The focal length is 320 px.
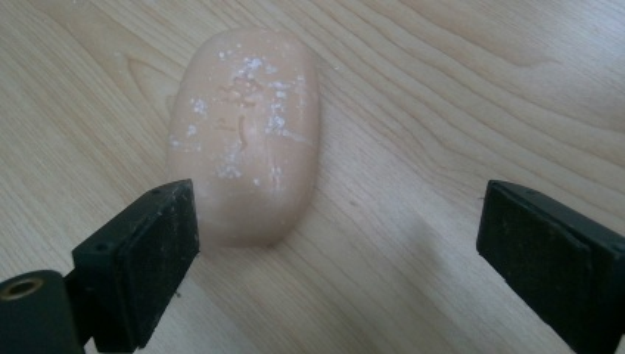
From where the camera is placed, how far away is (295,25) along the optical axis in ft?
0.514

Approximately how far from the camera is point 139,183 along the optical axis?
13.9cm

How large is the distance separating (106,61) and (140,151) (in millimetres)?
54

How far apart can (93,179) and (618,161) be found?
0.221 meters

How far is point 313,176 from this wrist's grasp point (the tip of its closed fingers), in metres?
0.013

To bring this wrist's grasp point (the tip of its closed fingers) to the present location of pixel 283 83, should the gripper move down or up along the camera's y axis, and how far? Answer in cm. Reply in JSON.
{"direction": "up", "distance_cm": 4.1}

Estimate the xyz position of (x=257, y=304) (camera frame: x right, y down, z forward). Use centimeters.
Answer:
(-2.1, 4.9, 12.2)

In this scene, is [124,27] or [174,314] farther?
[124,27]

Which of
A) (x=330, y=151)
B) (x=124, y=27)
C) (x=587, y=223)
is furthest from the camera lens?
(x=124, y=27)

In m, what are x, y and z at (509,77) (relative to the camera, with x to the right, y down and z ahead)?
(0.088, -0.044, 0.142)

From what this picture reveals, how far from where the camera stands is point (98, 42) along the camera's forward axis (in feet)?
0.529

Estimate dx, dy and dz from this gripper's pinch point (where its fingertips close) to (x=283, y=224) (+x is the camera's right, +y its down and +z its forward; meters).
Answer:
(-0.019, 0.010, 0.000)

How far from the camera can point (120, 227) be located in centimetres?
6.6

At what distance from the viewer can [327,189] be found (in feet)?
0.436

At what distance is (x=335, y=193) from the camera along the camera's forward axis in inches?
5.20

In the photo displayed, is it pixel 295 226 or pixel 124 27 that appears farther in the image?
pixel 124 27

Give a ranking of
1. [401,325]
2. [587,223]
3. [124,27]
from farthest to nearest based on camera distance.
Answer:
[124,27]
[401,325]
[587,223]

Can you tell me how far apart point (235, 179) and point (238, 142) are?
13 millimetres

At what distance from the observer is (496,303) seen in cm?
11.7

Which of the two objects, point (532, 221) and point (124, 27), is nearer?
point (532, 221)

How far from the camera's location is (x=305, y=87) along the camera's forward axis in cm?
12.1

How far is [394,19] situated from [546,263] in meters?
0.128

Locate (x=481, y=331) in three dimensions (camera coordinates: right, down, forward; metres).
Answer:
(0.061, 0.056, 0.115)

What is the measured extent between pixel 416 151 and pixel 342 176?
0.108ft

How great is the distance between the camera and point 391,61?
14.8 centimetres

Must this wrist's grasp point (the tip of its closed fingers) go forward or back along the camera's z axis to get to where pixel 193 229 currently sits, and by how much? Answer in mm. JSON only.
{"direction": "back", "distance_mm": 22}

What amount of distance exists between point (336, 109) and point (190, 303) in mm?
100
